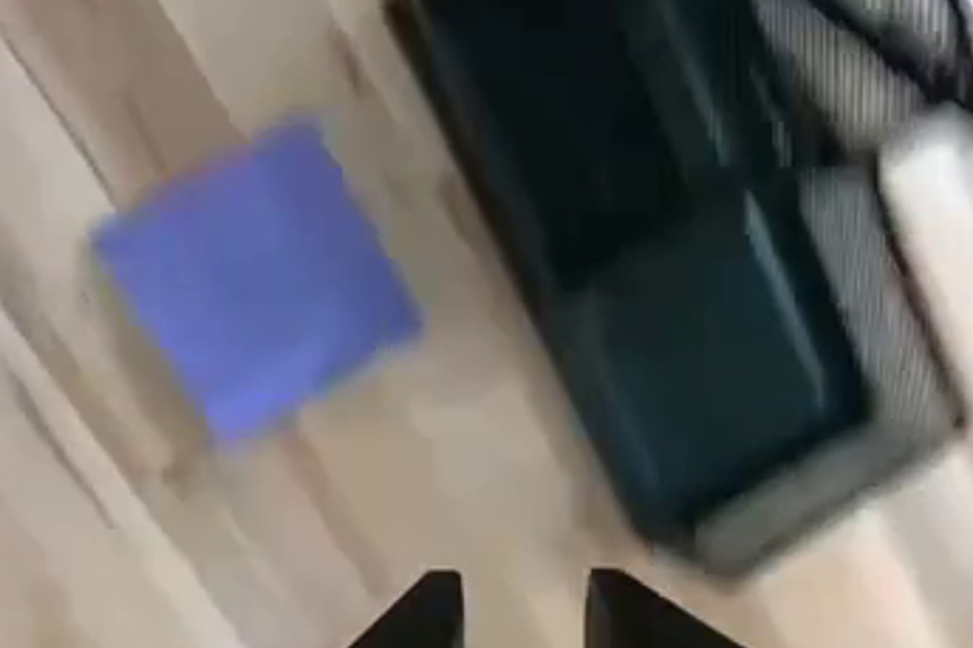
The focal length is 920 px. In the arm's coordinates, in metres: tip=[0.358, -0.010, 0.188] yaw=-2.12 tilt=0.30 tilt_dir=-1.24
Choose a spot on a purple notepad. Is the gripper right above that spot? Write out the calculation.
Purple notepad: at (258, 278)
Going straight down, the gripper lands at: (365, 434)
Error right in the picture ≈ -0.034 m
Error up in the picture ≈ 0.050 m
Picture right, in the arm's axes = (cos(yaw), sin(yaw)) = (cos(-2.12), sin(-2.12)) = (-0.522, -0.853)
Picture up, in the arm's axes = (-sin(yaw), cos(yaw)) = (0.853, -0.522)
Move = error right · picture right + error up · picture up = -0.034 · (-0.522, -0.853) + 0.050 · (0.853, -0.522) = (0.060, 0.003) m
New position = tip + move = (0.358, -0.010) + (0.060, 0.003) = (0.418, -0.007) m
Distance to move = √(0.060² + 0.003²) = 0.060 m
Lined up (within 0.02 m)? 0.060 ≥ 0.02, so no
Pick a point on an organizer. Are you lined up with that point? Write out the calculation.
Organizer: at (702, 210)
Going straight down, the gripper lands at: (365, 434)
Error right in the picture ≈ 0.116 m
Error up in the picture ≈ 0.075 m
Picture right, in the arm's axes = (cos(yaw), sin(yaw)) = (cos(-2.12), sin(-2.12)) = (-0.522, -0.853)
Picture up, in the arm's axes = (-sin(yaw), cos(yaw)) = (0.853, -0.522)
Move = error right · picture right + error up · picture up = 0.116 · (-0.522, -0.853) + 0.075 · (0.853, -0.522) = (0.003, -0.138) m
New position = tip + move = (0.358, -0.010) + (0.003, -0.138) = (0.361, -0.148) m
Distance to move = √(0.003² + (-0.138)²) = 0.138 m
Lined up (within 0.02 m)? 0.138 ≥ 0.02, so no
